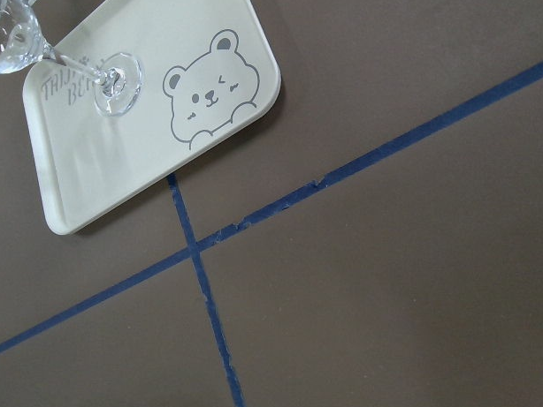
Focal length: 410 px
Which is closer: point column 48, row 338, point column 149, row 333?
Point column 149, row 333
Need depth of point column 68, row 296 from the camera. Report lengths in millimeters.
445 mm
How far is point column 364, row 355 from me, looking through this camera? Report lengths in millimeters.
295 mm
Find the distance between point column 279, row 385 and the camera. Report lengths in millimeters.
322 mm
What's the z-distance of point column 12, row 35 from the camera? Report lengths in millimeters.
332 mm
What's the camera's distance to point column 276, row 364? Report lengths in millimeters.
325 mm
